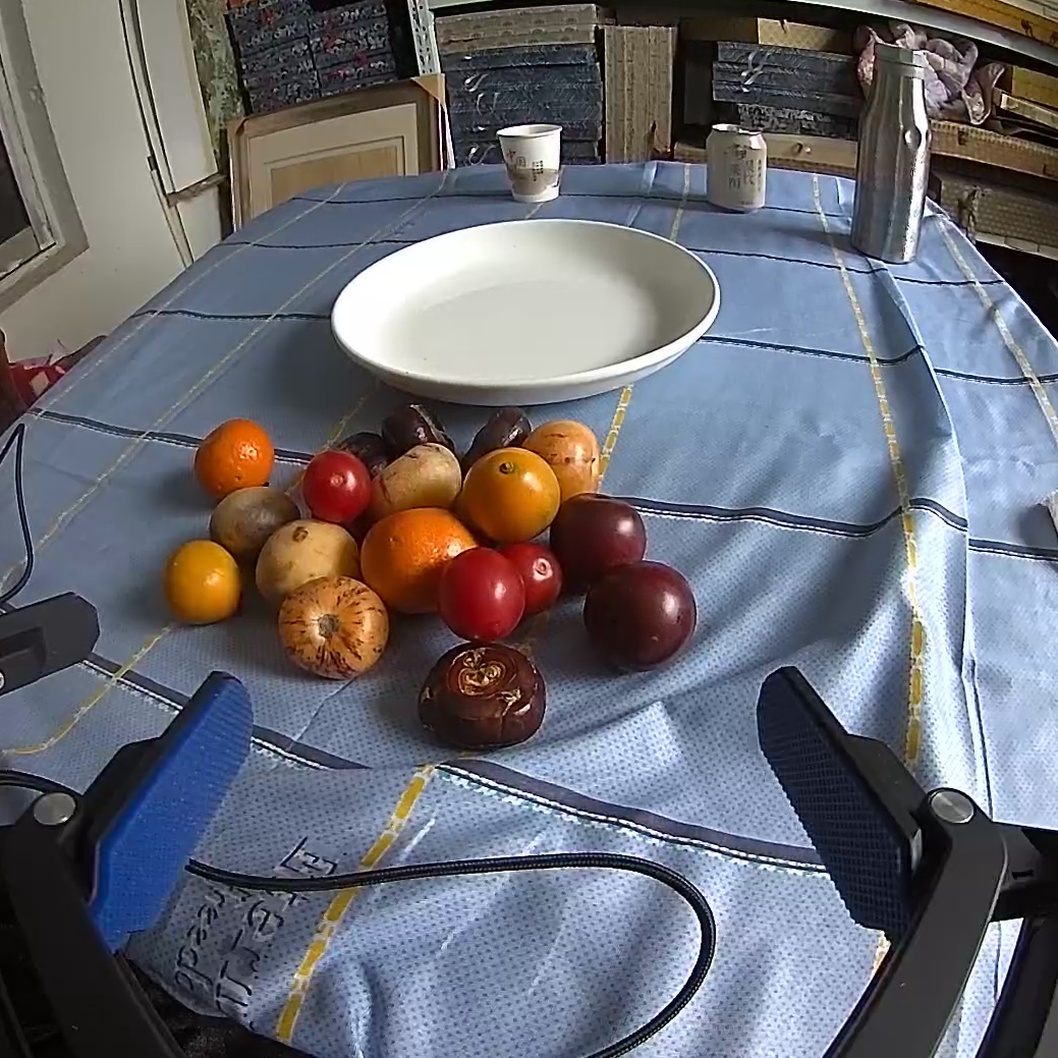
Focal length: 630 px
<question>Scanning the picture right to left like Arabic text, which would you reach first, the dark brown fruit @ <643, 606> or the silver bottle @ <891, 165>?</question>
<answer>the silver bottle</answer>
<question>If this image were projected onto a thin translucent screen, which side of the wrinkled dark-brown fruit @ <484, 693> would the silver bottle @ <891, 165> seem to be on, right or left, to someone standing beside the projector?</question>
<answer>right</answer>
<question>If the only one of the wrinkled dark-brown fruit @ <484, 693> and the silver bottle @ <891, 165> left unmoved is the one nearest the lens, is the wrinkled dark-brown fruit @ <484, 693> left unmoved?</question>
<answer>yes</answer>
